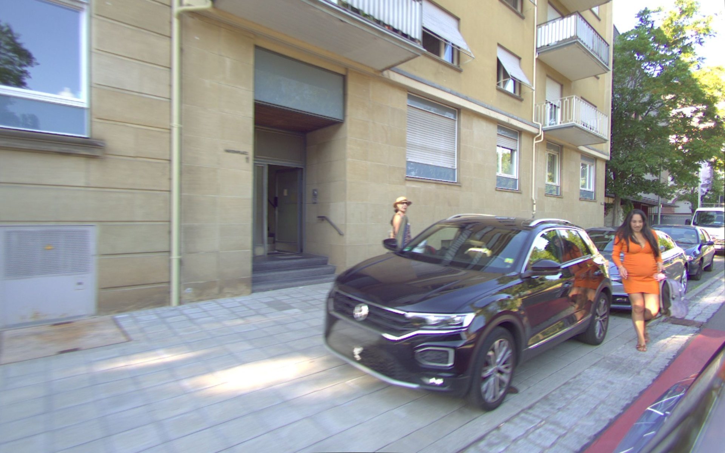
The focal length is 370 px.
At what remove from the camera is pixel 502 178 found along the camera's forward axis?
12.8 m

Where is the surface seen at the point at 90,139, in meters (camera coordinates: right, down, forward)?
(-3.53, -1.05, 4.95)

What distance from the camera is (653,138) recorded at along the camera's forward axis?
2231cm

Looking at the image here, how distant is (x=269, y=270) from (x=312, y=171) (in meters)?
2.75

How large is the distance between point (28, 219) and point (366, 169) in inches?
230

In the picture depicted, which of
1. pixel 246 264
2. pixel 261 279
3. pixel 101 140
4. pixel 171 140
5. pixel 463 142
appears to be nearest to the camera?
pixel 101 140

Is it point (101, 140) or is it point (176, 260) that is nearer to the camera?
point (101, 140)

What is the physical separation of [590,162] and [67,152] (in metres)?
20.9

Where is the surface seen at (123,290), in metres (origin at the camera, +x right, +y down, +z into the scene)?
(-3.36, 0.95, 5.37)

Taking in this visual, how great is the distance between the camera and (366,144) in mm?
8462

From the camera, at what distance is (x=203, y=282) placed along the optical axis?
613 centimetres

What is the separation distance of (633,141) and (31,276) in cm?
2667

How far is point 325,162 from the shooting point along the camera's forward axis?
8.65m

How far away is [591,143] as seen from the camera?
1762cm

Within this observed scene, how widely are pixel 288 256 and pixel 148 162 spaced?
11.5ft

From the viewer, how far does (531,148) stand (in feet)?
45.7

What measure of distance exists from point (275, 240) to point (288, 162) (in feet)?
6.97

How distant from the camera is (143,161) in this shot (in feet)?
18.1

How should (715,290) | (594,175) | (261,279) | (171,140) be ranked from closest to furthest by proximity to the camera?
(171,140), (261,279), (715,290), (594,175)

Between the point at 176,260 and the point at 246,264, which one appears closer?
the point at 176,260

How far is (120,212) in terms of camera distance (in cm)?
534

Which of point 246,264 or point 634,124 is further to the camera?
point 634,124

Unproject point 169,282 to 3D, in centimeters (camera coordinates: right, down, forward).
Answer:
(-291, 90, 579)
